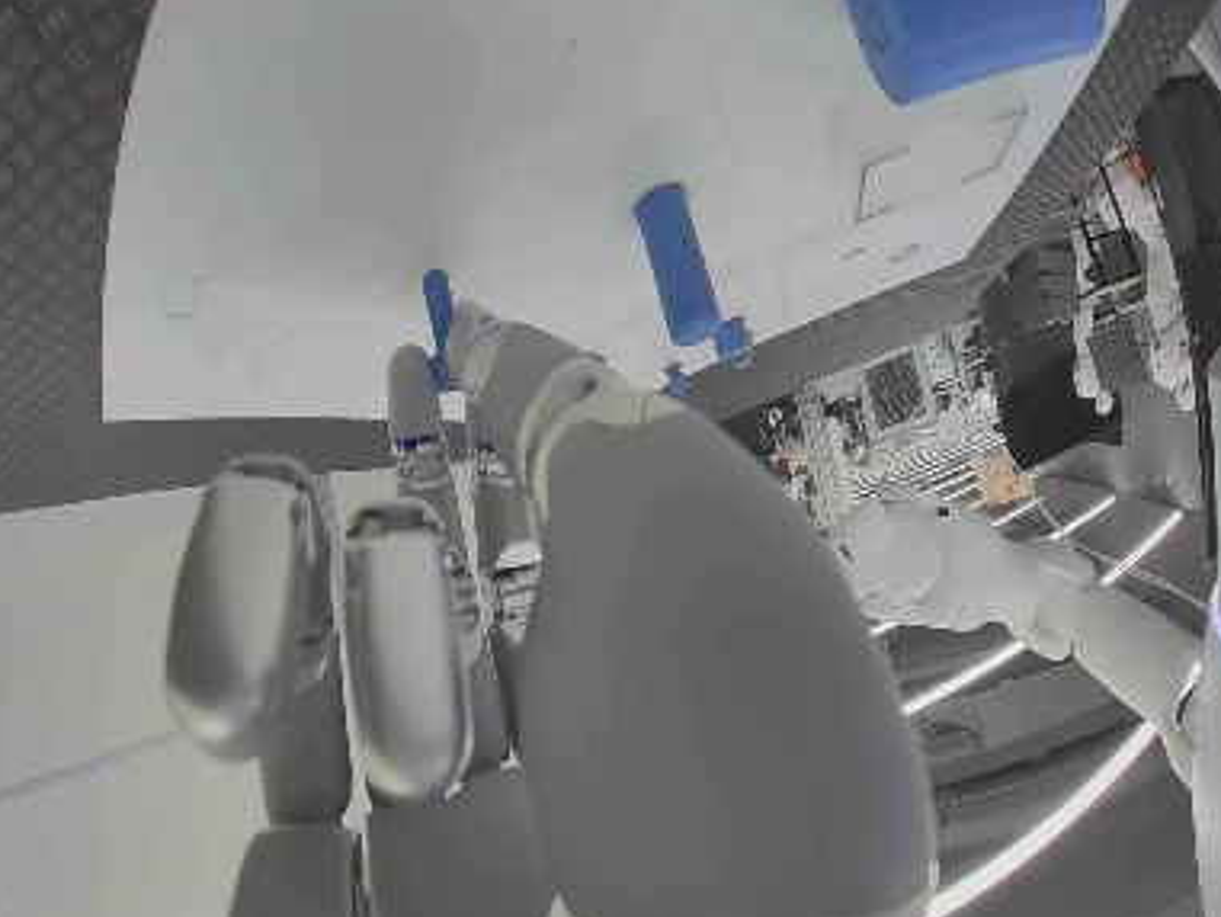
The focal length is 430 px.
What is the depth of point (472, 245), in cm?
11.9
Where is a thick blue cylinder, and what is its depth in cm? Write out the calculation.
Pixel: (684, 290)
Edges: (657, 190), (700, 341)
Size in pixels = sqrt((700 - 657)^2 + (341 - 190)^2) = 157 px
True size ≈ 3.9 cm
Distance = focal length * true size / size in pixels = 430 * 3.9 / 157 = 10.7 cm
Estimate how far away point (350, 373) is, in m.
0.178
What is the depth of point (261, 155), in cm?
6.4
